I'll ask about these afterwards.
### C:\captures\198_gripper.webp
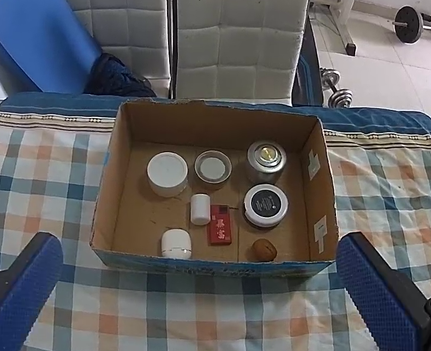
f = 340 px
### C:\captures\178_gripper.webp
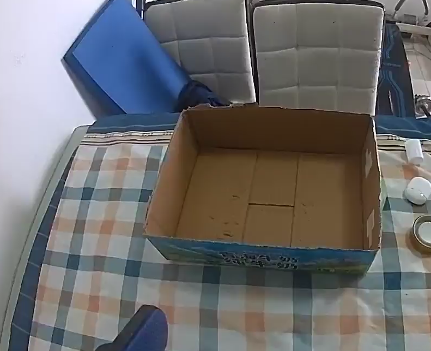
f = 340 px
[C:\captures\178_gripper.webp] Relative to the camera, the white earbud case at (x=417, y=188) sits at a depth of 19.3in.
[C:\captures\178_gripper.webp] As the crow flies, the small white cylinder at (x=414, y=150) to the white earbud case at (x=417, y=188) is 3.4in.
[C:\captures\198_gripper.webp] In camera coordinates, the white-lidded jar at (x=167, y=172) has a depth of 21.4in.
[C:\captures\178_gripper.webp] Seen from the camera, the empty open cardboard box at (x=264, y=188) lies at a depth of 21.8in.
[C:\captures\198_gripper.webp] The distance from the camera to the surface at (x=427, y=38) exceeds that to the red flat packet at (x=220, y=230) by 64.7in.
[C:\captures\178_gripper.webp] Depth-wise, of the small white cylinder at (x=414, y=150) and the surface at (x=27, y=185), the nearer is the small white cylinder at (x=414, y=150).
